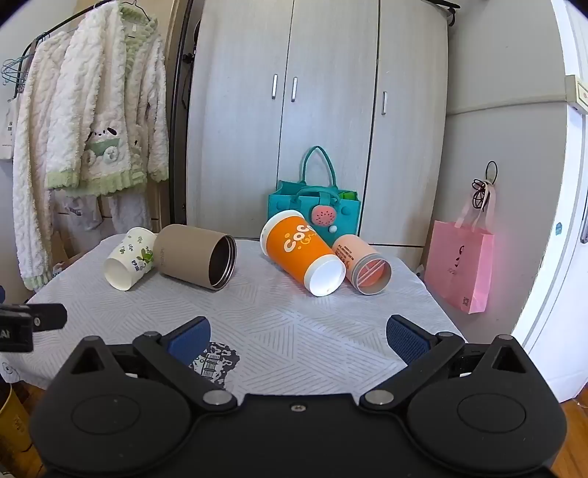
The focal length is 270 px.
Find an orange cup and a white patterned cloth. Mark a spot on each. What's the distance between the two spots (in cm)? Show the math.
Orange cup: at (289, 239), depth ≈ 38.9 cm
White patterned cloth: at (290, 342), depth ≈ 27.4 cm
Gap across the image ≈ 11.3 cm
Depth gap = 38.9 − 27.4 = 11.5 cm
Total distance = √(gap across the image² + depth gap²) = √(11.3² + 11.5²) = 16.1 cm
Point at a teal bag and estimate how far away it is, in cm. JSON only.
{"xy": [331, 210], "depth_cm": 82.7}
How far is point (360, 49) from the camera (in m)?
0.812
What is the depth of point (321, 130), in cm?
93.3
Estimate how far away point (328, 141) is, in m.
0.951
